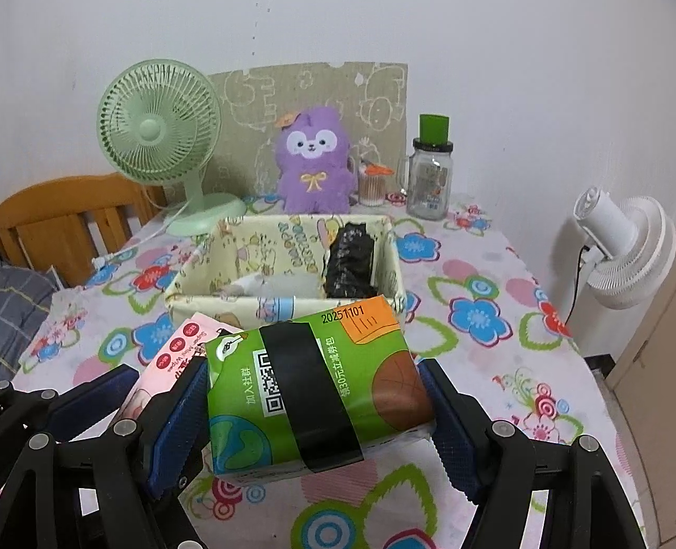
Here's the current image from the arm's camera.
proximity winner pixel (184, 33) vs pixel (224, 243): Pixel (224, 243)
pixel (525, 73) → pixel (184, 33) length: 73 centimetres
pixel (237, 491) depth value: 20 centimetres
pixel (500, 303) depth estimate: 38 centimetres
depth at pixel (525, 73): 51 centimetres
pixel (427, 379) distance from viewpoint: 10 centimetres
